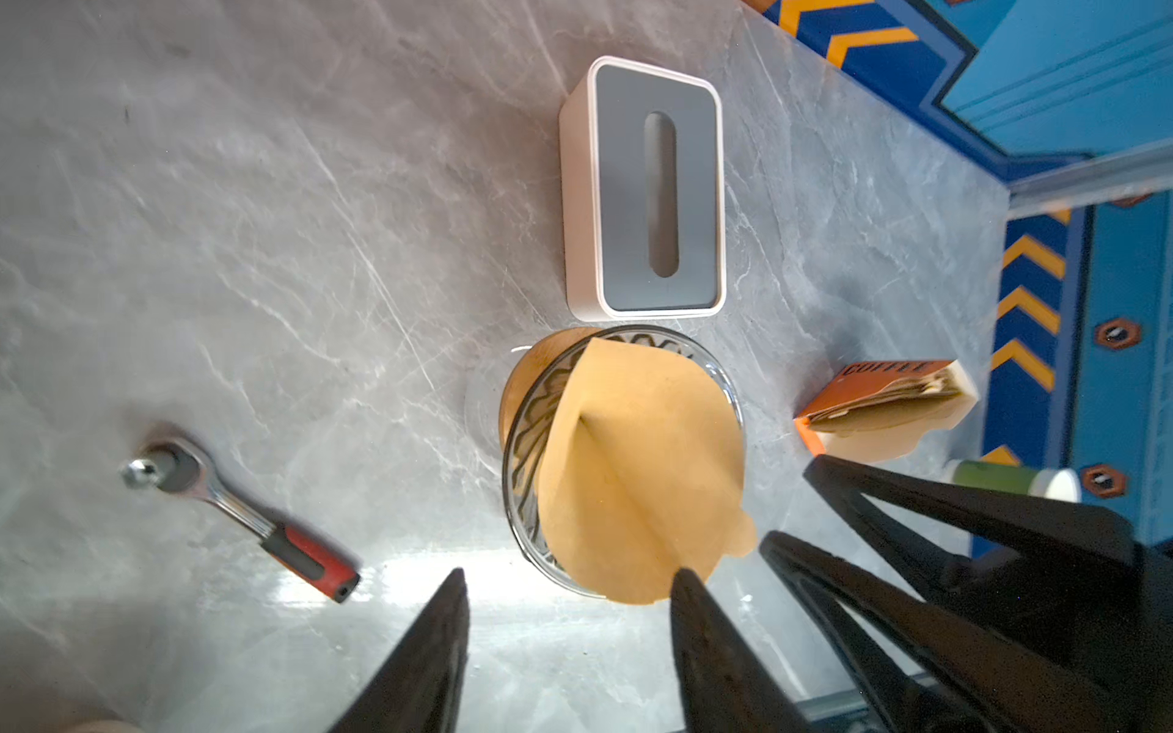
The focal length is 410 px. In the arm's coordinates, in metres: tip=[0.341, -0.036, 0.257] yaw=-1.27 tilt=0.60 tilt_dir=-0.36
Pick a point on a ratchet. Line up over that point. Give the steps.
Ratchet: pixel (173, 466)
Going straight down, the gripper lands at: (444, 429)
Gap right in the image ≈ -0.156 m
Gap up in the image ≈ -0.008 m
Image right, in the arm's axes = (cos(yaw), sin(yaw)) = (cos(-1.27), sin(-1.27)) = (0.296, -0.955)
Image up, in the arm's axes = (-sin(yaw), cos(yaw)) = (0.955, 0.296)
Move = gap right × image right + gap up × image up = -0.156 × (0.296, -0.955) + (-0.008) × (0.955, 0.296) = (-0.054, 0.147) m
Target = tip + move = (0.341, -0.036) + (-0.054, 0.147) = (0.287, 0.111) m
Length of the move = √((-0.054)² + 0.147²) = 0.157 m
Already lined up (within 0.02 m)? 0.157 ≥ 0.02, so no
